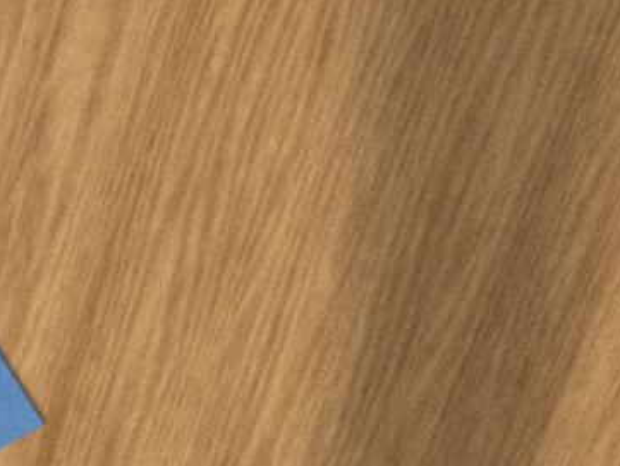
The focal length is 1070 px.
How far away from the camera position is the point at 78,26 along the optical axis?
12.59 inches

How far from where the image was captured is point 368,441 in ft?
1.163

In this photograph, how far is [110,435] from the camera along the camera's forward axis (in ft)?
1.127

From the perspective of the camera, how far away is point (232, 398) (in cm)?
34.6

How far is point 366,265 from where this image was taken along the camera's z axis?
0.344 metres

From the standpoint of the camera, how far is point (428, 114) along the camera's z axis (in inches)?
13.31
